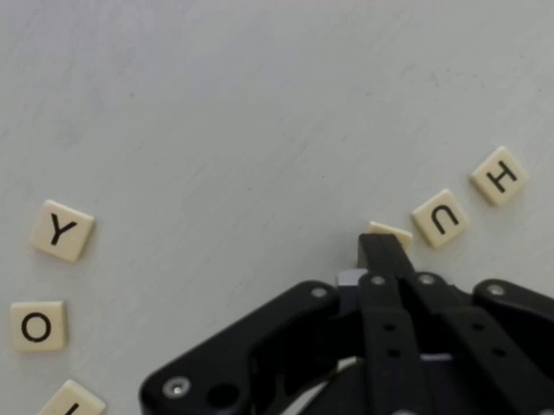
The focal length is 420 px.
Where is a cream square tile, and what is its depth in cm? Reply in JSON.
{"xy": [62, 231], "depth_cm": 16.1}
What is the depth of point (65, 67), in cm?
16.0
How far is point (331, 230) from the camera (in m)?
0.18
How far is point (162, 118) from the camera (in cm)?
16.5
